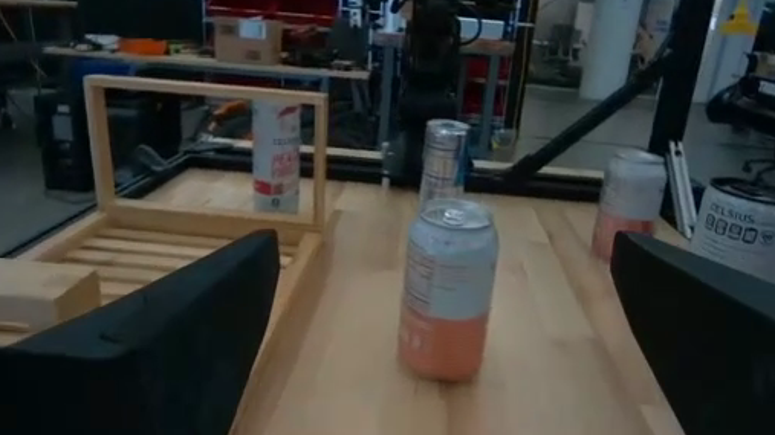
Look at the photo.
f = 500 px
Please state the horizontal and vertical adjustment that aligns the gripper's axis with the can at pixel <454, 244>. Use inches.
0.7 in right, 3.9 in down
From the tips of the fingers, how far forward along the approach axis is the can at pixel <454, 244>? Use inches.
approximately 7.5 in
